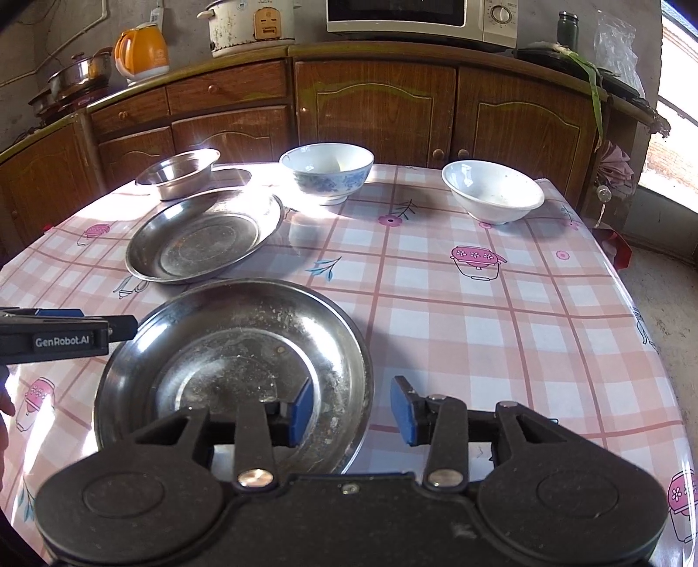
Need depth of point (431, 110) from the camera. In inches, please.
24.6
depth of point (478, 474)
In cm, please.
17.3
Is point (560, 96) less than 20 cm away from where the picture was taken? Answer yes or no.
No
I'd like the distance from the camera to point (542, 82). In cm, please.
50.5
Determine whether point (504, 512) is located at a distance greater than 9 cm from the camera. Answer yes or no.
No
